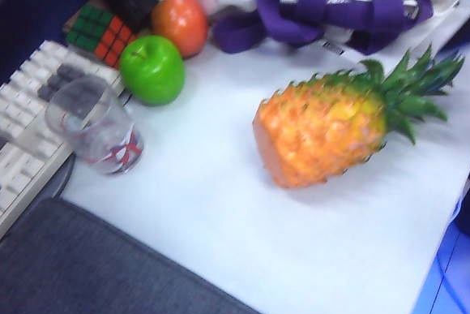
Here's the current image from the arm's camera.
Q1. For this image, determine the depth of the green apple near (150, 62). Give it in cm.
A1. 44.1 centimeters

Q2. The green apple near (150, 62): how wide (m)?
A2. 0.075 meters

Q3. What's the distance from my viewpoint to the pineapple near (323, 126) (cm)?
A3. 31.9 centimeters

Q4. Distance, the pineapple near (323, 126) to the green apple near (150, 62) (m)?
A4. 0.239 meters

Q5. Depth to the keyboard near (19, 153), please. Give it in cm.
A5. 43.8 centimeters

